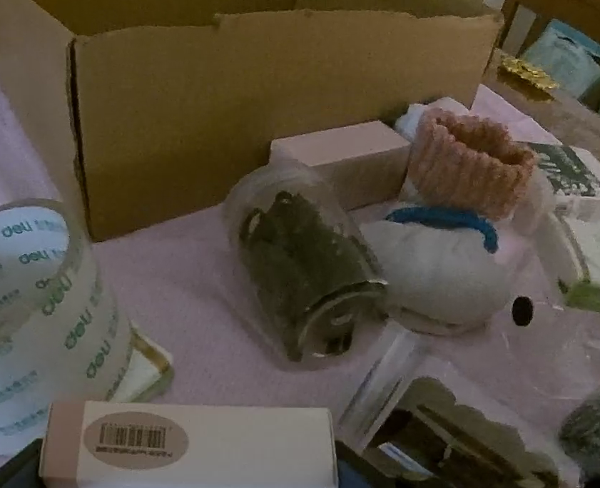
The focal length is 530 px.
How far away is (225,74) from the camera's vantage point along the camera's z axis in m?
0.223

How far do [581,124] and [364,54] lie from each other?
0.367 metres

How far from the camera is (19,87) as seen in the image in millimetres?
271

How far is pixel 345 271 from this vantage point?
204mm

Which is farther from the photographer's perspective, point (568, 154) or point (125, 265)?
point (568, 154)

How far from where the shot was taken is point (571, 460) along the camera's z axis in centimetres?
16.6

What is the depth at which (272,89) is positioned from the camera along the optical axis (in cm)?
24.1

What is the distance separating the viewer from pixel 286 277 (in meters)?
0.208

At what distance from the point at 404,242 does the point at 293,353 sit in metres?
0.074

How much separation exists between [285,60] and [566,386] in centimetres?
20.9

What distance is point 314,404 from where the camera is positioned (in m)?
0.207

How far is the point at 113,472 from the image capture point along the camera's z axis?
10.8cm

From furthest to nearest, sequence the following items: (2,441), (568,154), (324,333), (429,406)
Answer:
(568,154), (324,333), (429,406), (2,441)

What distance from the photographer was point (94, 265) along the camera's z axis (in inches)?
6.08

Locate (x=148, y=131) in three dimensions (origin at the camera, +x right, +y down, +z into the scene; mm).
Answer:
(-63, -50, 220)

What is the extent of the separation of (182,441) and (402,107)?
0.245 metres

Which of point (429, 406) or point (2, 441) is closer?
point (2, 441)

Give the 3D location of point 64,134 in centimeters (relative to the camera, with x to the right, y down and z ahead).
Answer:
(-9.9, -5.0, 21.1)

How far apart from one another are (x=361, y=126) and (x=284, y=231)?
10.2cm

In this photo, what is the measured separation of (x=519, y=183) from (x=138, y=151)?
172mm

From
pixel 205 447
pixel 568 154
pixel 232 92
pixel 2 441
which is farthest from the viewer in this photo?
pixel 568 154

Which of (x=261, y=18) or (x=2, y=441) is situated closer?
(x=2, y=441)

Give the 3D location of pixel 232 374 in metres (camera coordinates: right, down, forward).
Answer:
(-0.027, 0.052, 0.208)
